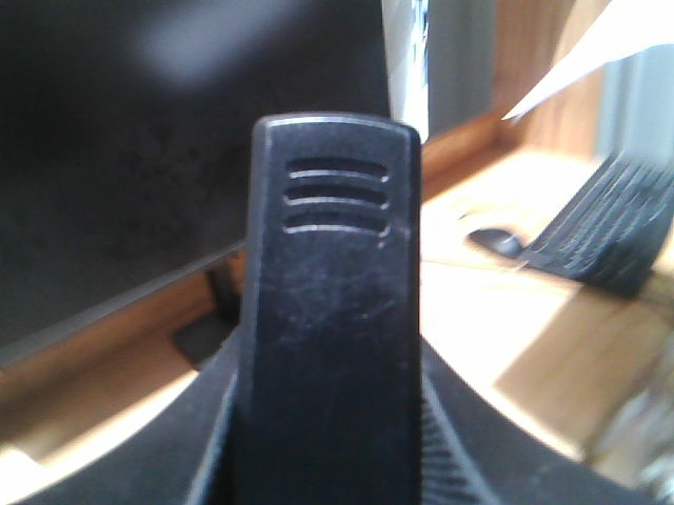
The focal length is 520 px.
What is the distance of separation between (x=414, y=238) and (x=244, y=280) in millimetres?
29

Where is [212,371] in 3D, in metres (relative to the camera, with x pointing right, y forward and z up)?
(-0.019, 0.090, -0.024)

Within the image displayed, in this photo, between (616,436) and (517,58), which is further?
(517,58)

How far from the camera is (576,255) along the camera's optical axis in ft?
2.330

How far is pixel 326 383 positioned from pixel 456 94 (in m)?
1.564

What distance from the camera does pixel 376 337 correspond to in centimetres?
8.2

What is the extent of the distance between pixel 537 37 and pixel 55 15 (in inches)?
34.71

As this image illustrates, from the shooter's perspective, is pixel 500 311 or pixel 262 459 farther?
pixel 500 311

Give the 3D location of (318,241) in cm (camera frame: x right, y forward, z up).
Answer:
(-0.1, 8.5, -0.2)

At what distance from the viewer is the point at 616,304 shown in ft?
2.140

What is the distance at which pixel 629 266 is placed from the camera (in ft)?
2.234

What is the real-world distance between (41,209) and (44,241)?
0.094 ft

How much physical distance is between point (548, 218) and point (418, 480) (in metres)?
0.863

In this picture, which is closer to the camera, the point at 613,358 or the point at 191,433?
the point at 191,433

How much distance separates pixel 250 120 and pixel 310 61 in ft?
0.341

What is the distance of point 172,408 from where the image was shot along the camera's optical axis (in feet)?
0.256

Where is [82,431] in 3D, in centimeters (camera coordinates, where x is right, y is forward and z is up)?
(-26.7, 58.3, -22.4)

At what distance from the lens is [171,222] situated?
53.8cm

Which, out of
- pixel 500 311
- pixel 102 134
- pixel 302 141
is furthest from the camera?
pixel 500 311

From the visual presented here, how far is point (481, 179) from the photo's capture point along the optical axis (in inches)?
39.34

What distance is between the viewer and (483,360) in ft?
1.955

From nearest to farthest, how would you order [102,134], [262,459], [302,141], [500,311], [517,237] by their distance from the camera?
[262,459], [302,141], [102,134], [500,311], [517,237]

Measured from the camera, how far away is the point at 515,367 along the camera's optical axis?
0.582 meters
